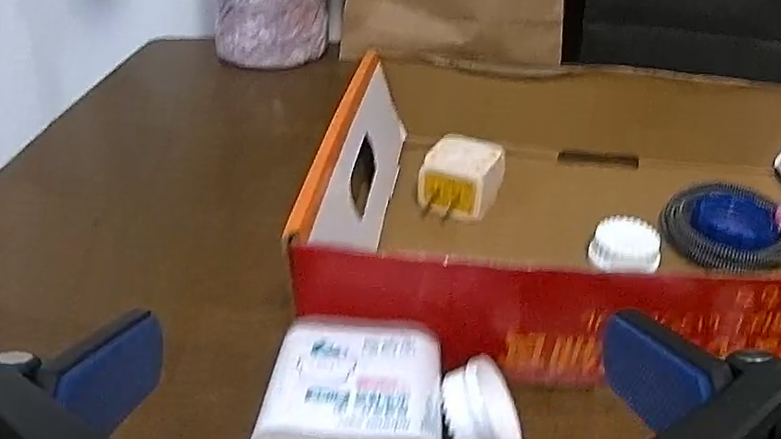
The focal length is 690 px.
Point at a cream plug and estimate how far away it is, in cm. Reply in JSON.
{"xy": [461, 179], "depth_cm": 39.4}
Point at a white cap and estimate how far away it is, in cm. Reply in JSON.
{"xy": [623, 244], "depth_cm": 35.5}
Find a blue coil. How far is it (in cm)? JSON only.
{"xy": [731, 226], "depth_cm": 36.8}
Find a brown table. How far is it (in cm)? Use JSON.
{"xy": [92, 194], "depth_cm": 43.0}
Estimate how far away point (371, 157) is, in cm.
40.6
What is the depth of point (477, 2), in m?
0.614
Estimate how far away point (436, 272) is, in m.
0.259
